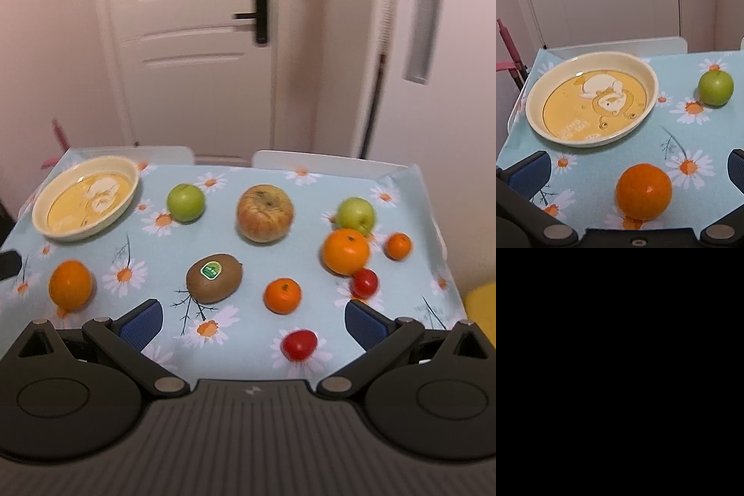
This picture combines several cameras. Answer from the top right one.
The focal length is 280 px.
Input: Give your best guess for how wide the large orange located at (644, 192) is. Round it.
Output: 6 cm
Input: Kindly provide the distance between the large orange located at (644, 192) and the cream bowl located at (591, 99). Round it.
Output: 21 cm
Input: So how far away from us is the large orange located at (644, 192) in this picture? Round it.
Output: 26 cm
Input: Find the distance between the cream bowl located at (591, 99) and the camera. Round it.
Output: 43 cm
